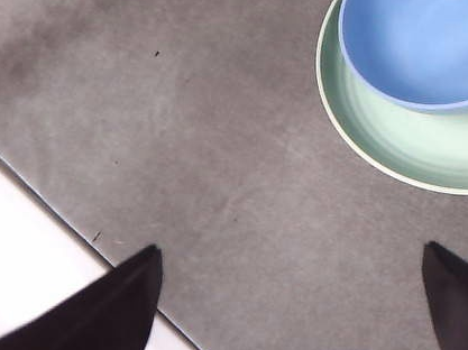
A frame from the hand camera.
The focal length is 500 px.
Which way should the camera turn, right or left, for the white strip to still be visible after whatever is at the centre of the current view has left the frame? Format: JSON

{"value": "left"}

Using clock directions with 12 straight ahead, is the white strip nearer 9 o'clock or 3 o'clock for someone behind the camera facing the same way? Format: JSON

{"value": "9 o'clock"}

